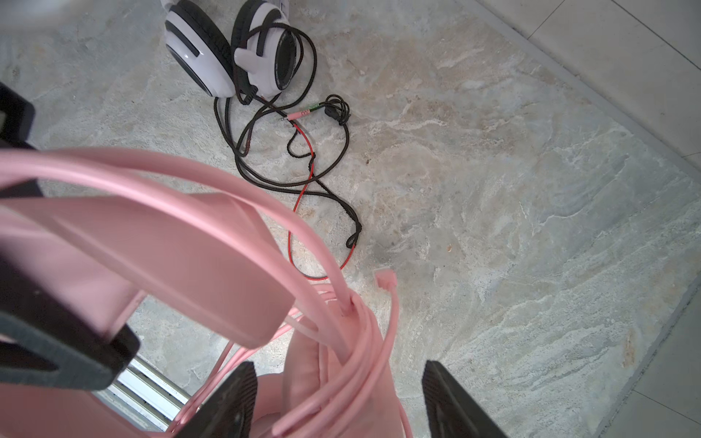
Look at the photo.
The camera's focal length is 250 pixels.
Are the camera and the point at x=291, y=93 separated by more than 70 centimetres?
Nope.
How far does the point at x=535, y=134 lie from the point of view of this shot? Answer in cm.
38 centimetres.
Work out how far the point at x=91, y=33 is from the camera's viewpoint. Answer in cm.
38 centimetres.
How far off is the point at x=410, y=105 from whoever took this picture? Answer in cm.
38 centimetres.
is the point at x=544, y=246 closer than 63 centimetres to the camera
Yep.
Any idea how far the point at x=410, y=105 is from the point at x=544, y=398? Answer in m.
0.47 metres.
